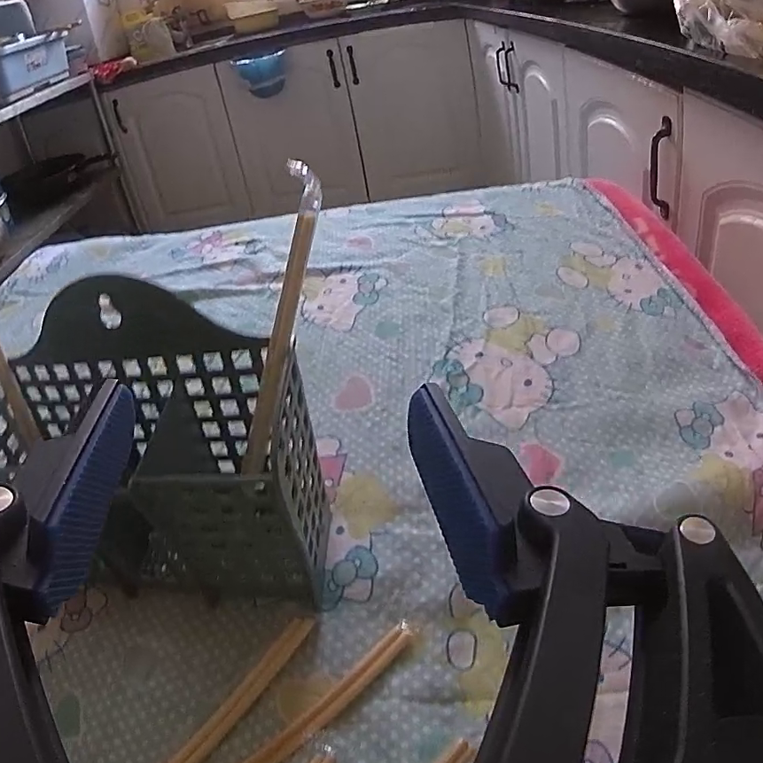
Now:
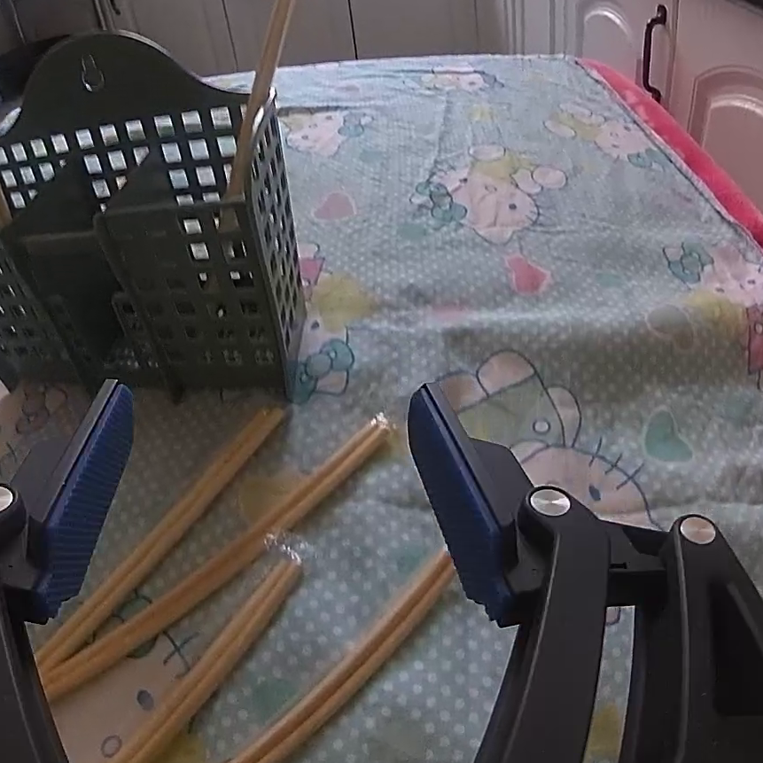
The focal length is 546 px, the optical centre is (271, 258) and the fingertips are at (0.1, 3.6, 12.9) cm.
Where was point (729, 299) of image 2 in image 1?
[737, 465]
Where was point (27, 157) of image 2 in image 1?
[50, 377]
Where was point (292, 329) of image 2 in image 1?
[318, 538]
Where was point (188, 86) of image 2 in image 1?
[207, 330]
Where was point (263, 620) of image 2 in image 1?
out of view
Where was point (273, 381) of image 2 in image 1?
[302, 595]
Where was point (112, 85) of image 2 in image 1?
[130, 324]
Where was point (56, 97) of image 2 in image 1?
[75, 329]
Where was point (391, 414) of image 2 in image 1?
[413, 620]
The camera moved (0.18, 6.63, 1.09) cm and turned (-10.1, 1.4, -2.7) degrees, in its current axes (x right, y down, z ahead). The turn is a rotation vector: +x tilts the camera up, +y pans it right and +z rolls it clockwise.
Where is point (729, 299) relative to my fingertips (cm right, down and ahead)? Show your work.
In image 1: (737, 465)
Lens distortion: too large to triangulate
Depth by eye ≈ 21.3 cm
Right of the camera ≈ 24.4 cm
Down from the camera ≈ 2.2 cm
Offset = (right, down, depth) - fingertips = (24.4, 2.2, 21.3) - (0.1, 3.6, 12.9) = (24.3, -1.4, 8.4) cm
Is that point where the fingertips would close? no
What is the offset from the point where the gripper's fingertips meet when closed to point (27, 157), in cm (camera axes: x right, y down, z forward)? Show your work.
In image 1: (50, 377)
Lens distortion: too large to triangulate
Depth by eye ≈ 27.4 cm
Right of the camera ≈ -13.4 cm
Down from the camera ≈ -5.6 cm
Offset = (right, down, depth) - fingertips = (-13.4, -5.6, 27.4) - (0.1, 3.6, 12.9) = (-13.5, -9.2, 14.5) cm
Is that point where the fingertips would close? no
